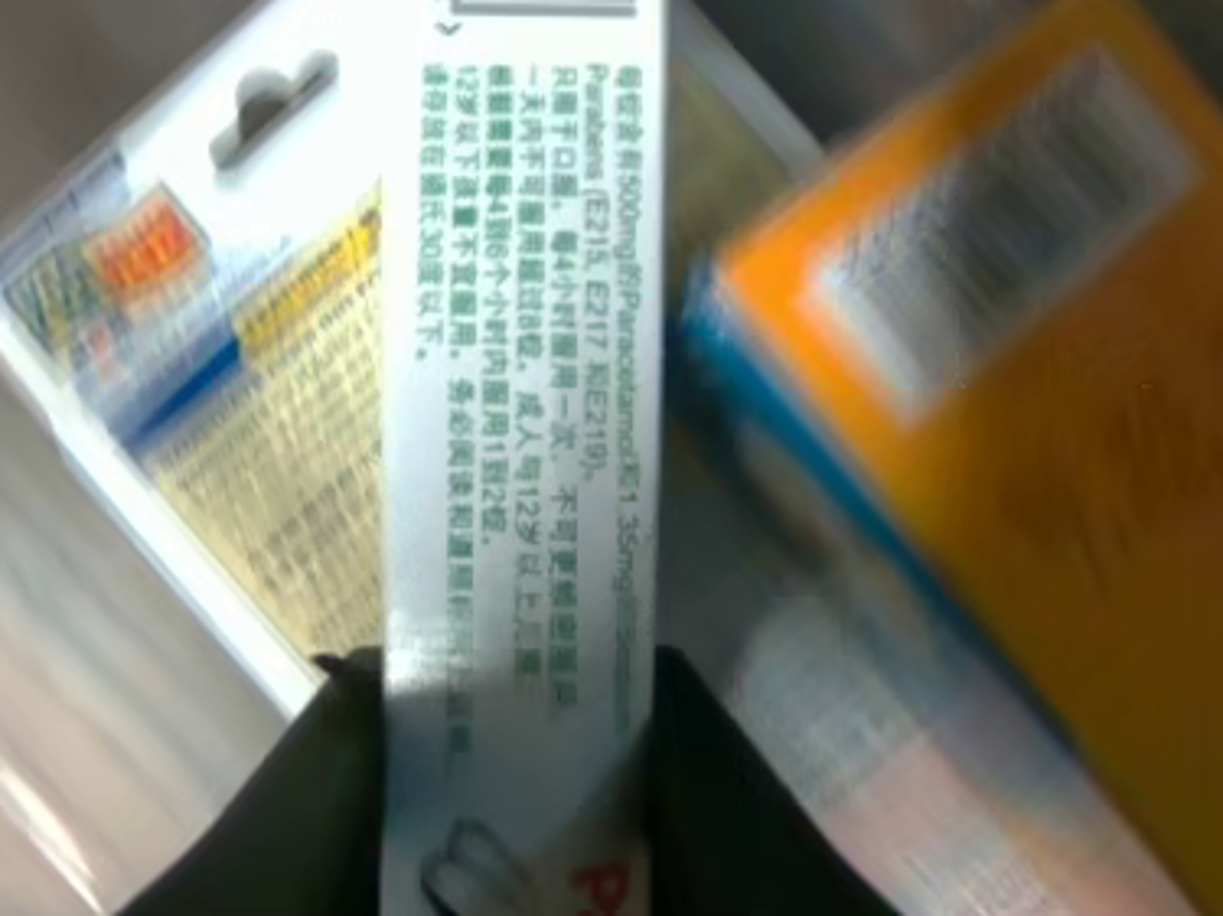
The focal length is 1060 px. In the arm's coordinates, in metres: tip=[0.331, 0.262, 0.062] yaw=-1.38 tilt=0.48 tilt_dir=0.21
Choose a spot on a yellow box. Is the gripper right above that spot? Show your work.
Yellow box: at (1051, 321)
Going straight down, the gripper lands at: (513, 732)
Error right in the picture ≈ 0.040 m
Error up in the picture ≈ 0.036 m
Picture right, in the arm's axes = (cos(yaw), sin(yaw)) = (cos(-1.38), sin(-1.38)) = (0.190, -0.982)
Picture up, in the arm's axes = (-sin(yaw), cos(yaw)) = (0.982, 0.190)
Move = error right * picture right + error up * picture up = 0.040 * (0.190, -0.982) + 0.036 * (0.982, 0.190) = (0.043, -0.032) m
Target = tip + move = (0.331, 0.262) + (0.043, -0.032) = (0.374, 0.230) m
Distance to move = sqrt(0.043^2 + (-0.032)^2) = 0.054 m
Lined up (within 0.02 m)? 0.054 >= 0.02, so no
